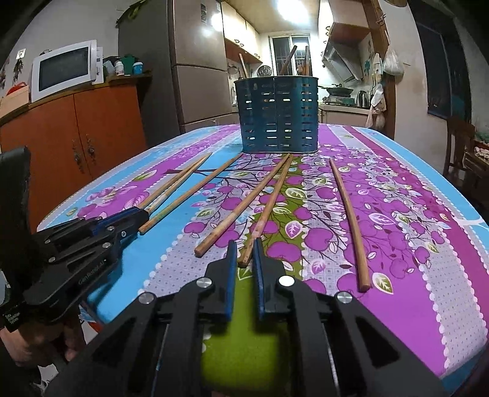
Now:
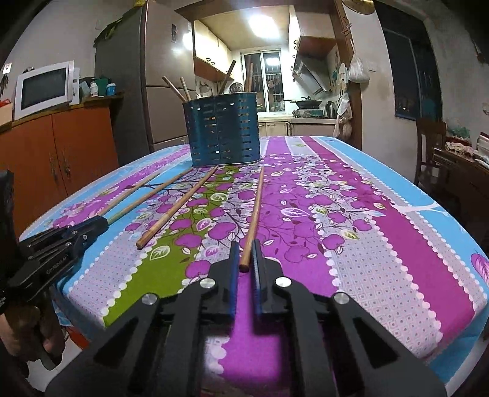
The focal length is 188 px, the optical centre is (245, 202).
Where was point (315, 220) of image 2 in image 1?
[402, 229]
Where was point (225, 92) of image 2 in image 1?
[254, 74]
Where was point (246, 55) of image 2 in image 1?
[274, 38]
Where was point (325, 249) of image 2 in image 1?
[419, 263]
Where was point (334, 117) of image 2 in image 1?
[366, 106]
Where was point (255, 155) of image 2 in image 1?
[314, 145]
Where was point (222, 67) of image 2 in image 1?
[250, 50]
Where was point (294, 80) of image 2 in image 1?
[324, 66]
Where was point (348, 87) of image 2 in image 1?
[382, 78]
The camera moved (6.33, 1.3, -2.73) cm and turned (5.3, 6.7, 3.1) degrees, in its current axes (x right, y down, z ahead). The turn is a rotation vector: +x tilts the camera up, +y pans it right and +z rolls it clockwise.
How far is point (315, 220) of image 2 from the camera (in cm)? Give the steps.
In image 1: (402, 229)
Lens distortion: too large to triangulate
Depth by eye ~ 16.3 cm
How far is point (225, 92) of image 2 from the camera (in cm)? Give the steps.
In image 1: (254, 74)
Lens distortion: too large to triangulate
Depth by eye ~ 319.1 cm
